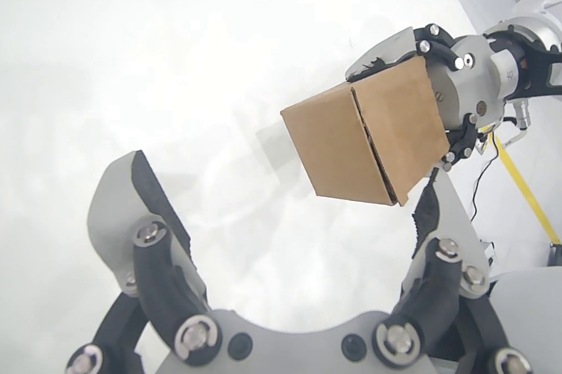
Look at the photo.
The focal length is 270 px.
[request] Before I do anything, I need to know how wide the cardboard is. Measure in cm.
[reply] 10.8 centimeters
